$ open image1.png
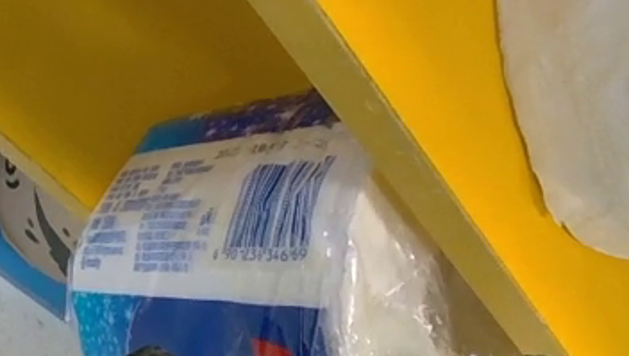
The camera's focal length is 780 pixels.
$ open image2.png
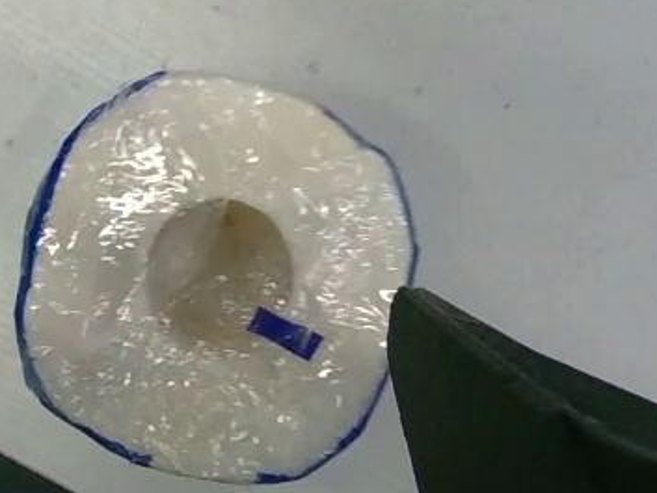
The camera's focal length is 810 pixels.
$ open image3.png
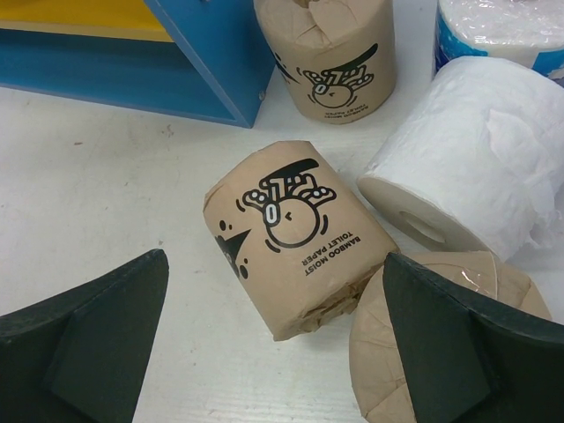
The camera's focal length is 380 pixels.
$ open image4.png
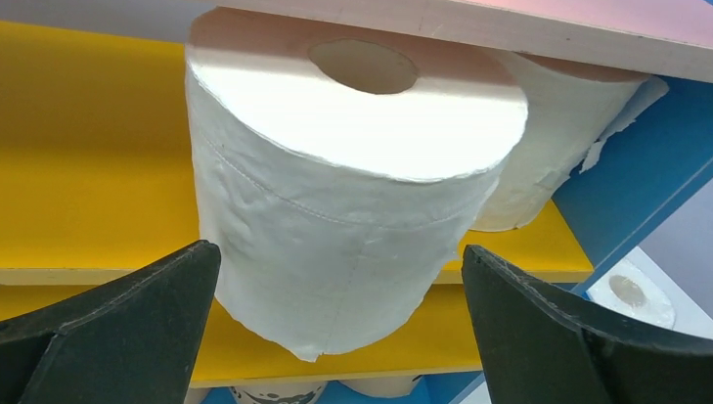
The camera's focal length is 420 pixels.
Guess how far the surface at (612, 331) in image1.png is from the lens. Approx. 0.179 meters
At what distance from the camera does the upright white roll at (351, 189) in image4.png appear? Approx. 0.108 meters
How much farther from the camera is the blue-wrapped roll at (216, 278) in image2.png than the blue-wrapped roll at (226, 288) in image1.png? 0.045 meters
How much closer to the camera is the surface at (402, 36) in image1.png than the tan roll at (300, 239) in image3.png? 0.110 meters
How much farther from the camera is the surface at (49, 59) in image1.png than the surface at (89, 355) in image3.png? 0.141 meters
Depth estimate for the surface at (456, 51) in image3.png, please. Approx. 0.251 meters
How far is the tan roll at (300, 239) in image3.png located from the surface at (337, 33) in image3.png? Approx. 0.143 meters
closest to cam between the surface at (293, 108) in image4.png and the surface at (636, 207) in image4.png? The surface at (293, 108) in image4.png
